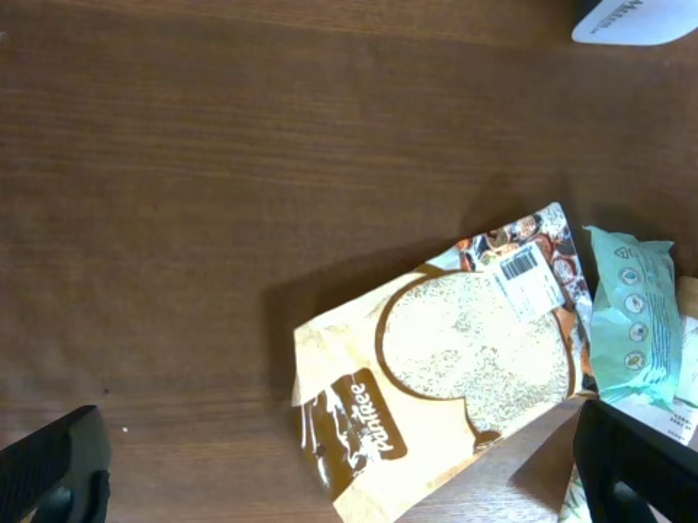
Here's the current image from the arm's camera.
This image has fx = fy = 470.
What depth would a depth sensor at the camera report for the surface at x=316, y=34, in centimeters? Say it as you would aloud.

Thirty-two centimetres.

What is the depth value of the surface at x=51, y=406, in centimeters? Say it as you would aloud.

Thirty centimetres.

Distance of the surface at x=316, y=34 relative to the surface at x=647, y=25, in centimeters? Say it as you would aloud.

Twenty-three centimetres.

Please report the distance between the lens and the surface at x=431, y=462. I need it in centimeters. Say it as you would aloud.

Thirty-two centimetres.

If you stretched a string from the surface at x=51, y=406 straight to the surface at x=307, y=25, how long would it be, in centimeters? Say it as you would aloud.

Thirty centimetres.

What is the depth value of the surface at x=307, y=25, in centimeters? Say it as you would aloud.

Thirty-two centimetres.

